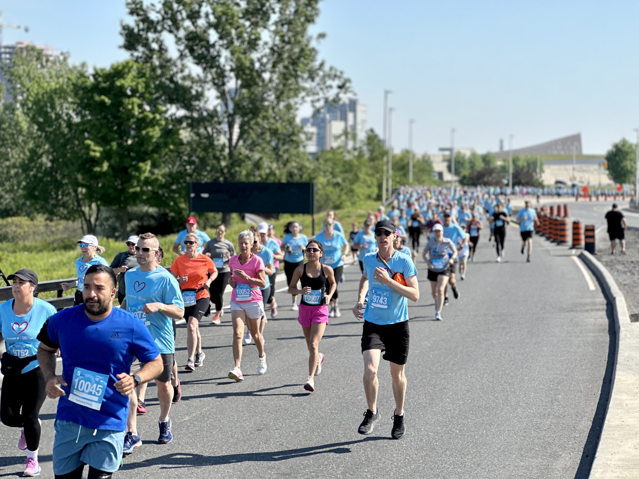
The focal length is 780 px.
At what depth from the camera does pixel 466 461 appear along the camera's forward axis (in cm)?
648

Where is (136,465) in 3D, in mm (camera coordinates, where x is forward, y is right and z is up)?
(6328, -1486, -1831)

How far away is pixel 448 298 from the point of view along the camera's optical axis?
17469 mm

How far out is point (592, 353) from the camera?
11.2 meters

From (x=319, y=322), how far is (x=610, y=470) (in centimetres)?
397

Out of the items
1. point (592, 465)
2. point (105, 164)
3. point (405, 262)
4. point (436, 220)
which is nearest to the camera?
point (592, 465)

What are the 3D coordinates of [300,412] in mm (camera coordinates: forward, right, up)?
(8055, -195, -1780)

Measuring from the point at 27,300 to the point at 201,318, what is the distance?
4.11 m

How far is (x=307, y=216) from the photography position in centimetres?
5334

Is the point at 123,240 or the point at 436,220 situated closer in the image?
the point at 436,220

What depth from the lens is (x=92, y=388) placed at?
4398mm

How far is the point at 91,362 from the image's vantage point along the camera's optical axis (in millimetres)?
4449

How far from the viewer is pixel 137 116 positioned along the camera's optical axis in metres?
45.7

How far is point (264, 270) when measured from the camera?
9906mm

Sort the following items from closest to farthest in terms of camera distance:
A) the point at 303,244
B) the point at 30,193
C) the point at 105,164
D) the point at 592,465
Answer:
the point at 592,465 → the point at 303,244 → the point at 105,164 → the point at 30,193

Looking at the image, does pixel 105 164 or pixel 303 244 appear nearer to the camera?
pixel 303 244

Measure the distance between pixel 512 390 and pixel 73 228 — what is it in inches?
2169

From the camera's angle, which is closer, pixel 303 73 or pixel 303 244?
pixel 303 244

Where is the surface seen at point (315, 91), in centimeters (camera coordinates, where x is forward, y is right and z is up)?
(4859, -22, 922)

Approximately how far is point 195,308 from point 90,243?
1567mm

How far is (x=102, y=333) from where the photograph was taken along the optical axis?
4430 mm

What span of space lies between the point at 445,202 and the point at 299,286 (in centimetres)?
3990

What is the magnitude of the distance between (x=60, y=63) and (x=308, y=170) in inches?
1283
